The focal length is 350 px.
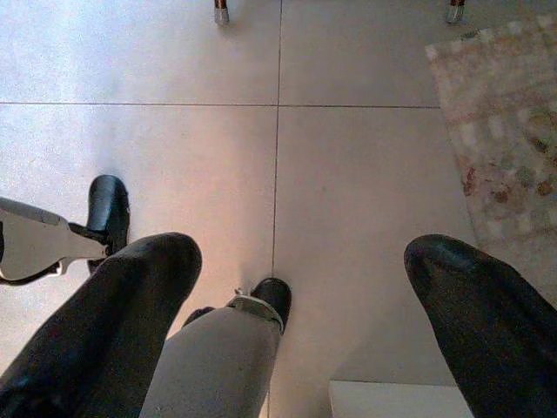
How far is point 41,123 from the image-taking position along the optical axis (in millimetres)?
638

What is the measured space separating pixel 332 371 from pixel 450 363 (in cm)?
58.3

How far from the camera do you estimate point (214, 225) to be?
0.618m

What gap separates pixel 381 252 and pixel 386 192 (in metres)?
0.104

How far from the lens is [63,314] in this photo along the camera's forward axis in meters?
0.062

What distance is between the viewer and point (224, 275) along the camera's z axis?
617 mm

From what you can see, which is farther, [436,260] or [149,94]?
[149,94]

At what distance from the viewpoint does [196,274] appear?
10.7cm

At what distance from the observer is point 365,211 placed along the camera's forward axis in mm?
606

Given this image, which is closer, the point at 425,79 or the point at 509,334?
the point at 509,334

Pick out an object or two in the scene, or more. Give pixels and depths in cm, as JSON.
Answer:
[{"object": "tiled floor", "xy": [366, 173], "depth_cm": 60.7}, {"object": "patterned rug", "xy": [505, 131], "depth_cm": 60.4}]

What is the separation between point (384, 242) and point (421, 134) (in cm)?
20.0

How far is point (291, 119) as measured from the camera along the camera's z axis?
0.612m

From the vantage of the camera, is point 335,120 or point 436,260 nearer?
point 436,260

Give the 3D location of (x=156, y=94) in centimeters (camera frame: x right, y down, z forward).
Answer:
(-22.1, -19.8, 62.5)

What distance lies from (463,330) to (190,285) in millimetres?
72

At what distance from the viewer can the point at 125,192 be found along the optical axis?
0.626 m

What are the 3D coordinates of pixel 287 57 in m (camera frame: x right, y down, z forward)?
(0.014, -0.260, 0.613)
